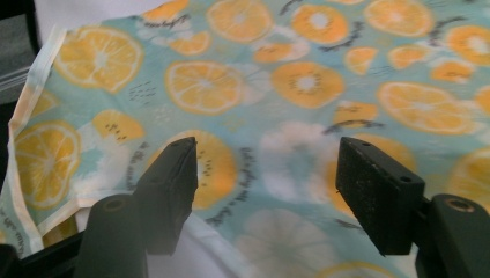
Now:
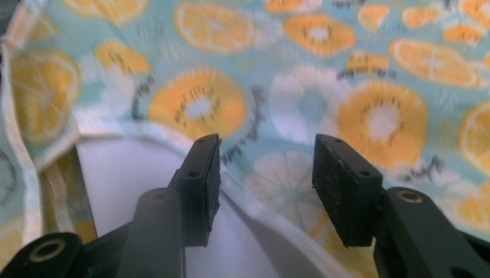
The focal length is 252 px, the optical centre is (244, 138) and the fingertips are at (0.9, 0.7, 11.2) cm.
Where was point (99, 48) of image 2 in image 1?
[97, 116]
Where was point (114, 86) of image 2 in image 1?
[111, 154]
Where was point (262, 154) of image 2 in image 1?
[252, 213]
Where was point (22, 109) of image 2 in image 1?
[28, 177]
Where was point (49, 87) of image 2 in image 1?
[52, 154]
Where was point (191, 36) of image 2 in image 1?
[181, 98]
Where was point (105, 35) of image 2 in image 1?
[102, 103]
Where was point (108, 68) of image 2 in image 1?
[104, 136]
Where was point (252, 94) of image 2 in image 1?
[241, 155]
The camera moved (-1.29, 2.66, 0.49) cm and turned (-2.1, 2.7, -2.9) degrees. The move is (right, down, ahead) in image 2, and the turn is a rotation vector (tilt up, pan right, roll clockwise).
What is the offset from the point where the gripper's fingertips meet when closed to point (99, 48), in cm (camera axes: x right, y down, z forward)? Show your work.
Match in image 1: (97, 116)
Lens distortion: small
Without the rotation = (97, 116) rotated by (2.1, -2.7, 2.9) degrees = (82, 98)
Shift in y = 98 - 48 = 50 px
Pixels from centre = 98 - 138 = -40 px
Depth = (focal length * move down - pixels from centre * move ahead) / shift = (252 * 2.66 - (-40) * 0.49) / 50 = (670.32 - (-19.6)) / 50 = 689.92 / 50 = 13.8 cm
Right of the camera = (x - centre x) * depth / focal length = (99 - 244) * 13.8 / 252 = -7.9 cm
Down from the camera = (y - centre y) * depth / focal length = (48 - 138) * 13.8 / 252 = -4.9 cm
Offset = (right, down, depth) - fingertips = (-7.9, -4.9, 13.8) - (0.9, 0.7, 11.2) = (-8.8, -5.6, 2.6) cm
Between the fingers? no
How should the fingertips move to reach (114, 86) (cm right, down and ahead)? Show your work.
Match in image 1: (111, 154)
Lens distortion: small
Without the rotation = (111, 154) rotated by (2.1, -2.7, 2.9) degrees = (95, 138)
Shift in y = 138 - 86 = 52 px
Pixels from centre = 138 - 138 = 0 px
Depth = (focal length * move down - pixels from centre * move ahead) / shift = (252 * 2.66 - 0 * 0.49) / 52 = (670.32 - 0) / 52 = 670.32 / 52 = 12.9 cm
Right of the camera = (x - centre x) * depth / focal length = (114 - 244) * 12.9 / 252 = -6.7 cm
Down from the camera = (y - centre y) * depth / focal length = (86 - 138) * 12.9 / 252 = -2.7 cm
Offset = (right, down, depth) - fingertips = (-6.7, -2.7, 12.9) - (0.9, 0.7, 11.2) = (-7.6, -3.4, 1.7) cm
Between the fingers? no
